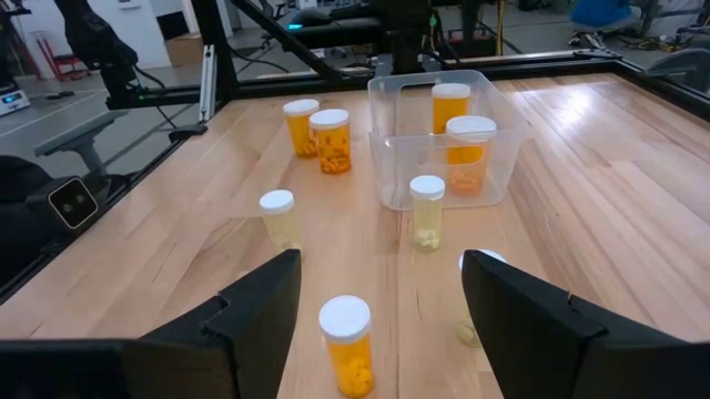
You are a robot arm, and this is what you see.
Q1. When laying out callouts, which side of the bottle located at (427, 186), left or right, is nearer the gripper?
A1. left

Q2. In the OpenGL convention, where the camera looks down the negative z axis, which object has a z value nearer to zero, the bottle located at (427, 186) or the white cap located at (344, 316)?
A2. the white cap

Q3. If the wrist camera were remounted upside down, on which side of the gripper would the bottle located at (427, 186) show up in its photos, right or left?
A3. left

